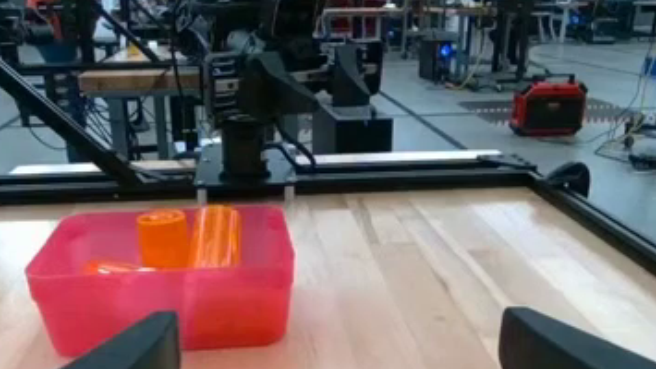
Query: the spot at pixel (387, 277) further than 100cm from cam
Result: No.
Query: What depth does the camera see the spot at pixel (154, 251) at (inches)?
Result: About 18.3in.
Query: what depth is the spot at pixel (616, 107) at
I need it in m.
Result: About 4.815m.
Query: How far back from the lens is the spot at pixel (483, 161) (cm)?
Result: About 86.6cm.
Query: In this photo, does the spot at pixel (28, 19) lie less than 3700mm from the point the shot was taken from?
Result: Yes.
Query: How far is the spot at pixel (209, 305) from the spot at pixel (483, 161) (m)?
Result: About 0.565m.
